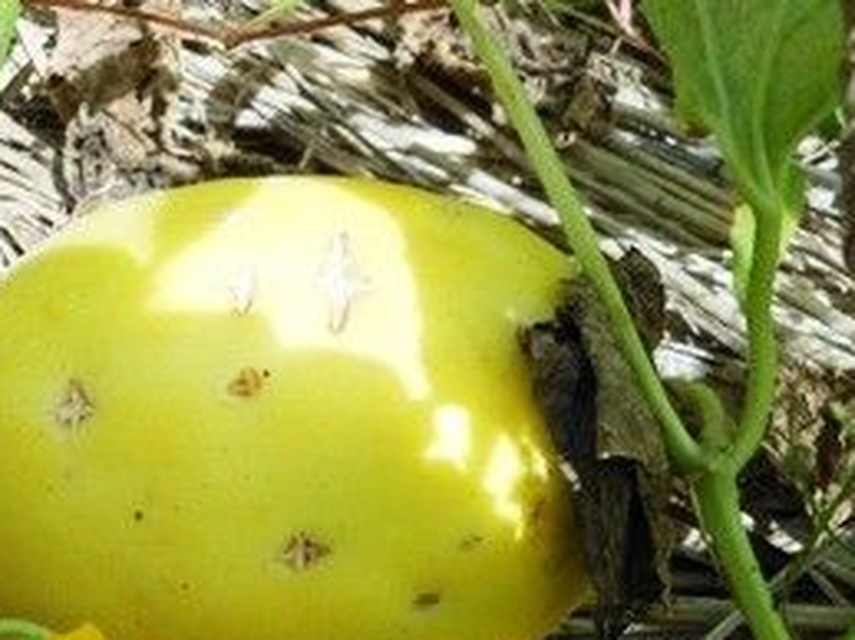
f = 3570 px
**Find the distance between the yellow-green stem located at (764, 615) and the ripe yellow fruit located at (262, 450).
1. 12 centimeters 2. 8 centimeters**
1. 12 centimeters

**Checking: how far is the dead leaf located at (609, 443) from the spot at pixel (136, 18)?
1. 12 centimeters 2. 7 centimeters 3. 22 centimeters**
3. 22 centimeters

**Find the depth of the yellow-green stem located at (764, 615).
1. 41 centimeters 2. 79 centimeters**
2. 79 centimeters

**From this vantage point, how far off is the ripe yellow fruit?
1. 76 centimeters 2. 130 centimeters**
1. 76 centimeters

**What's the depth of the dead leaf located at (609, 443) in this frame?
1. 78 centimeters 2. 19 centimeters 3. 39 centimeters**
1. 78 centimeters

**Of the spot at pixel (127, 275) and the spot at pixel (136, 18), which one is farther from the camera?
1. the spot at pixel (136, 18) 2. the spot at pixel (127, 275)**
1. the spot at pixel (136, 18)

